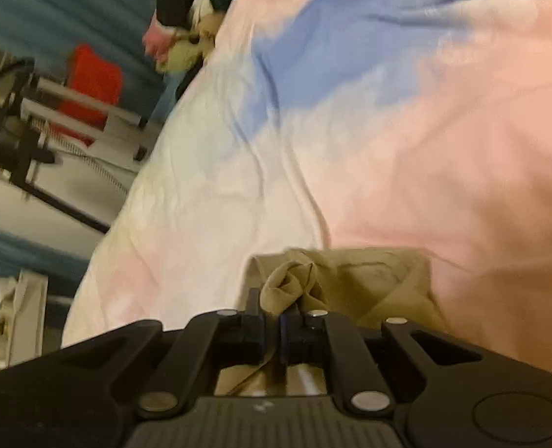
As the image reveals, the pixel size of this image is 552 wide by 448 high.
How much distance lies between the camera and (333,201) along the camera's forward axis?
0.752 ft

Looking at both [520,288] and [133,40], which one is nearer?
[520,288]

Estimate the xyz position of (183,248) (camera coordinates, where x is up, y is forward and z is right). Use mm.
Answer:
(-25, 356, -92)

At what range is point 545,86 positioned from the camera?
13.3cm

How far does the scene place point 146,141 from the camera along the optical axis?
1.054 m

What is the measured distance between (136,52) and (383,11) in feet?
4.347

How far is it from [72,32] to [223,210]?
1.303m

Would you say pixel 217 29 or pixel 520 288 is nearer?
pixel 520 288

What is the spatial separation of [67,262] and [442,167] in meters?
1.957

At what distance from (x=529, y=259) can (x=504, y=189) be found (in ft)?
0.115

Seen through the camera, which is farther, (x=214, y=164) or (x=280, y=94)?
(x=214, y=164)

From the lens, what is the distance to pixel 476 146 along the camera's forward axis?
157mm

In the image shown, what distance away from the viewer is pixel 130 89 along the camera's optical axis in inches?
50.78

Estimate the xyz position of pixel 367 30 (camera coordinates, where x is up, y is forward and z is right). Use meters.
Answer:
(0.148, 0.246, 0.071)

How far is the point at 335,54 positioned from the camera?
267 millimetres

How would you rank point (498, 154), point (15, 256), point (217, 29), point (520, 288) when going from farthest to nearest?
point (15, 256) → point (217, 29) → point (498, 154) → point (520, 288)

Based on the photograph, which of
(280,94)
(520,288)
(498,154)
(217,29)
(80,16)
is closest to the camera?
(520,288)

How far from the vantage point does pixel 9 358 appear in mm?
1116

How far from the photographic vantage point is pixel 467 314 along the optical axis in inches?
5.48

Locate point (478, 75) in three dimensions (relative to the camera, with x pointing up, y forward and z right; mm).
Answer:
(80, 165, 111)

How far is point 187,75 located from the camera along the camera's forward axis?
1116 millimetres

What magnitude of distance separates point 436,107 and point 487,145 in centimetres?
4.4

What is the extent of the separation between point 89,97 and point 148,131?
0.757ft
